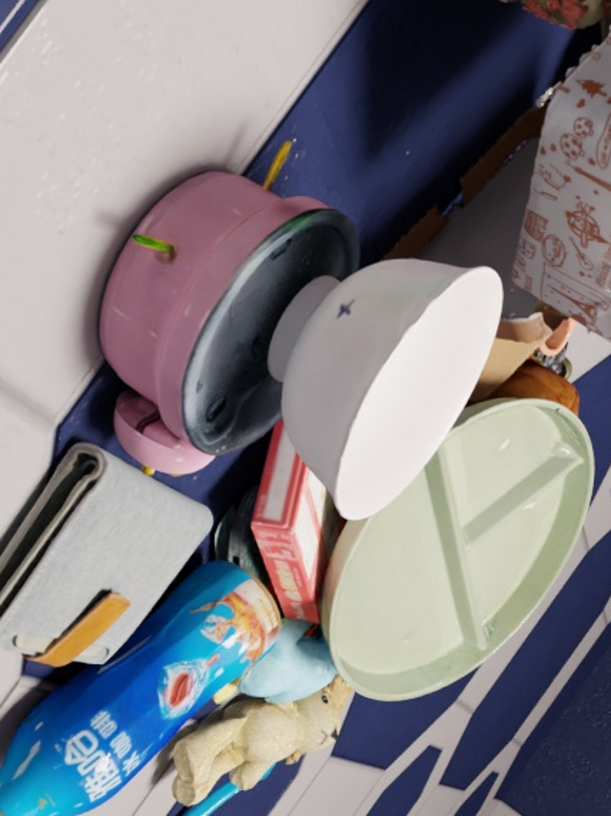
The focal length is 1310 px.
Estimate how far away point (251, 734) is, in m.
0.915
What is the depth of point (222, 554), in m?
0.821
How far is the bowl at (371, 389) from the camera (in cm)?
55.3
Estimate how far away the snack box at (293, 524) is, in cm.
79.0
